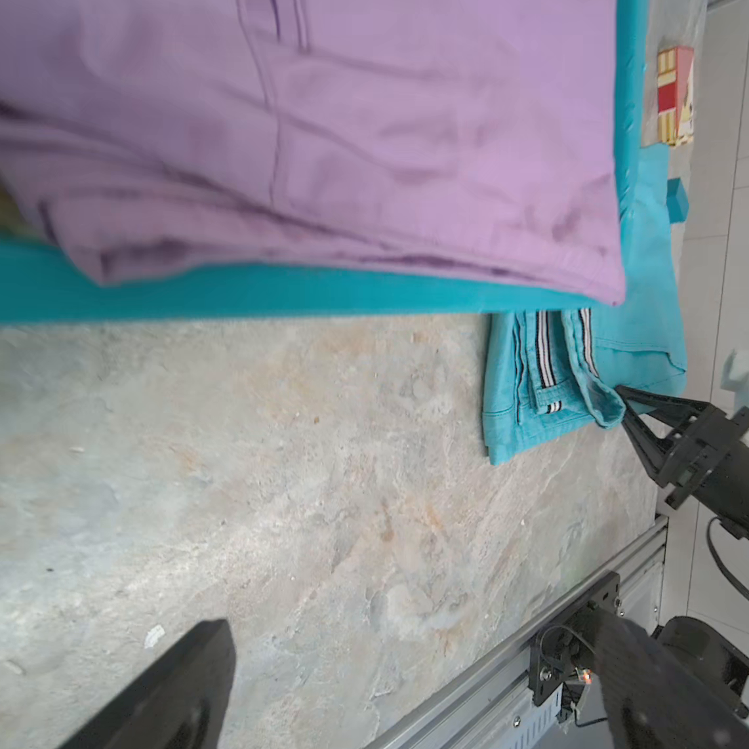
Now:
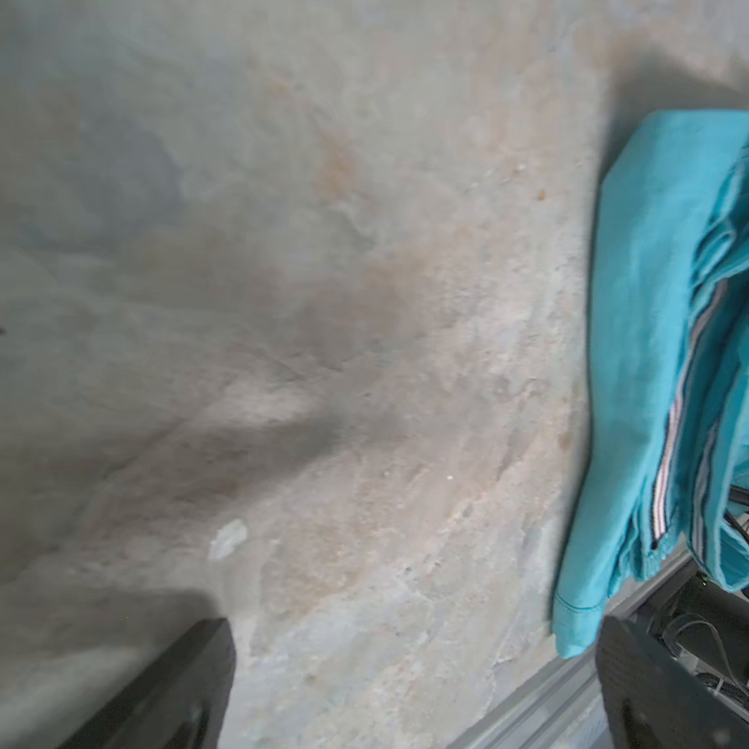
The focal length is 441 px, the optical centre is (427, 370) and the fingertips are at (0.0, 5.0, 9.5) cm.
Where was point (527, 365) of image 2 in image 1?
[336, 503]
